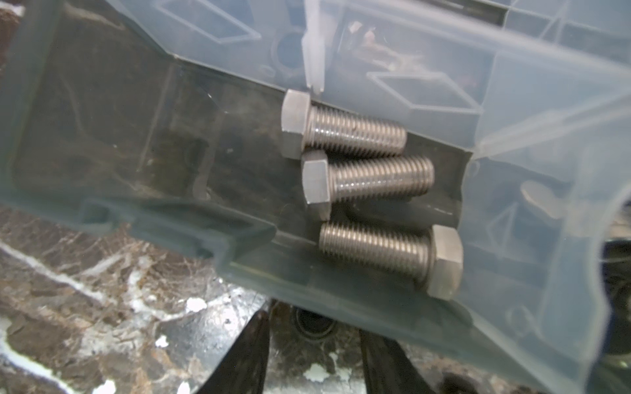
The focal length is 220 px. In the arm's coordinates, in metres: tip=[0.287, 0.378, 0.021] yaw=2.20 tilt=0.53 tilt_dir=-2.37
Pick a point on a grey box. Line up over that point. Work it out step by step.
Grey box: at (171, 222)
Spot straight below the gripper: (314, 313)
Error right in the image ~ -0.032 m
Error up in the image ~ 0.042 m
Image right, in the arm's axes = (cos(yaw), sin(yaw)) = (cos(2.20), sin(2.20)) = (-0.589, 0.808)
Image up, in the arm's axes = (-sin(yaw), cos(yaw)) = (-0.808, -0.589)
Move = error right * image right + error up * image up = -0.032 * (-0.589, 0.808) + 0.042 * (-0.808, -0.589) = (-0.015, -0.051) m
Target = tip + move = (0.287, 0.378) + (-0.015, -0.051) = (0.272, 0.327) m
Length of the move = sqrt((-0.015)**2 + (-0.051)**2) = 0.053 m
Lined up to begin with (within 0.02 m)? 0.053 >= 0.02, so no
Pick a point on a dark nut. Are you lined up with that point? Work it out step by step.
Dark nut: at (313, 322)
Spot straight below the gripper: (314, 313)
Error right in the image ~ -0.002 m
Error up in the image ~ -0.004 m
Image right, in the arm's axes = (cos(yaw), sin(yaw)) = (cos(2.20), sin(2.20)) = (-0.589, 0.808)
Image up, in the arm's axes = (-sin(yaw), cos(yaw)) = (-0.808, -0.589)
Move = error right * image right + error up * image up = -0.002 * (-0.589, 0.808) + (-0.004) * (-0.808, -0.589) = (0.004, 0.001) m
Target = tip + move = (0.287, 0.378) + (0.004, 0.001) = (0.291, 0.379) m
Length of the move = sqrt(0.004**2 + 0.001**2) = 0.004 m
Lined up (within 0.02 m)? 0.004 < 0.02, so yes
